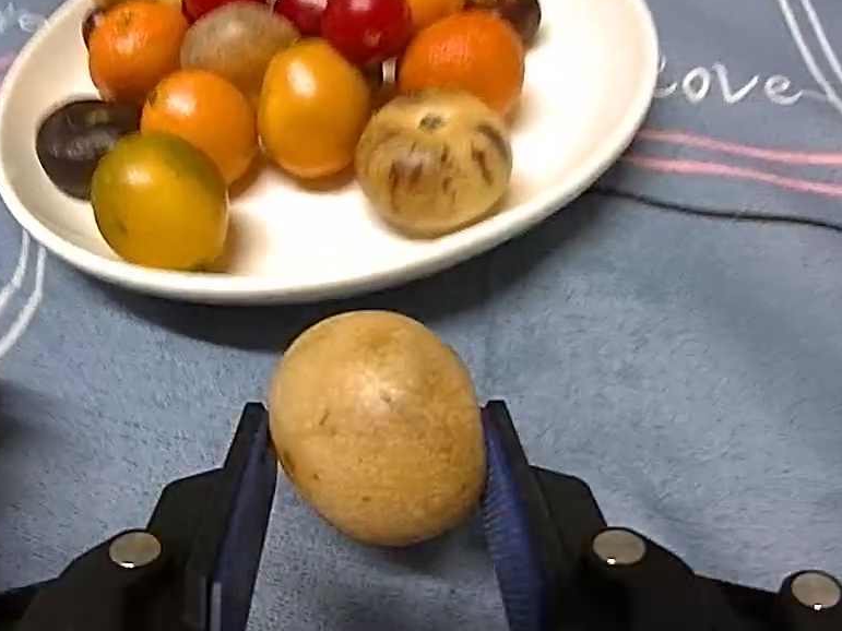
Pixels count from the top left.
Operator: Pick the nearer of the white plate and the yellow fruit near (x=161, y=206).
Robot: the yellow fruit
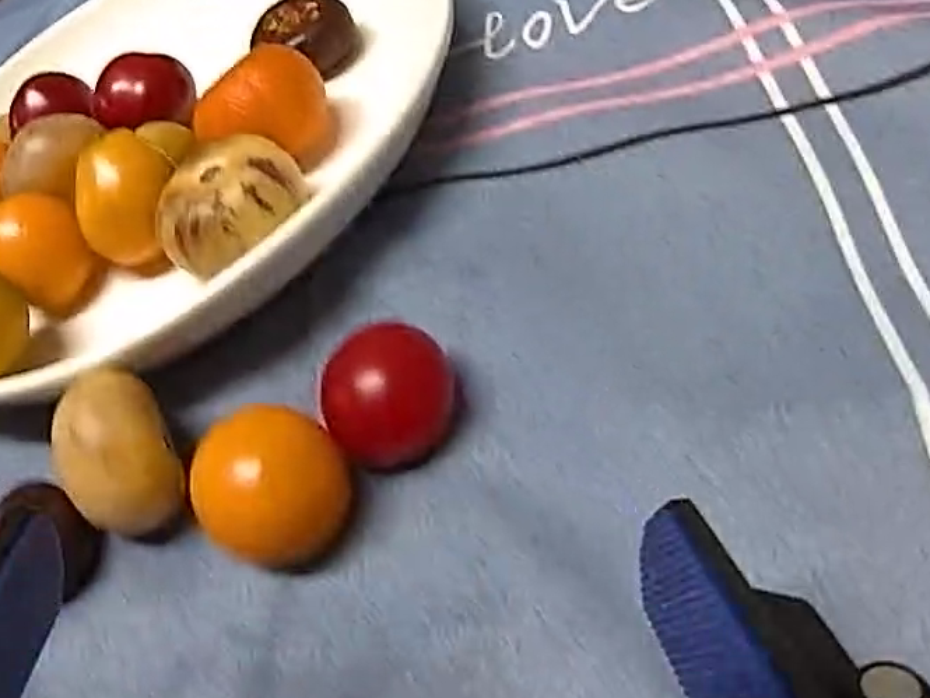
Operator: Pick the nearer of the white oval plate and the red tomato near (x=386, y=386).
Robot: the red tomato
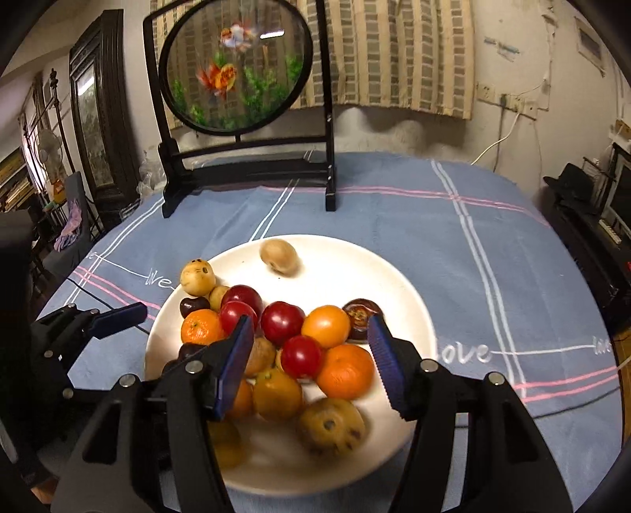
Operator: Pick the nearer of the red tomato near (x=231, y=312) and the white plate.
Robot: the red tomato
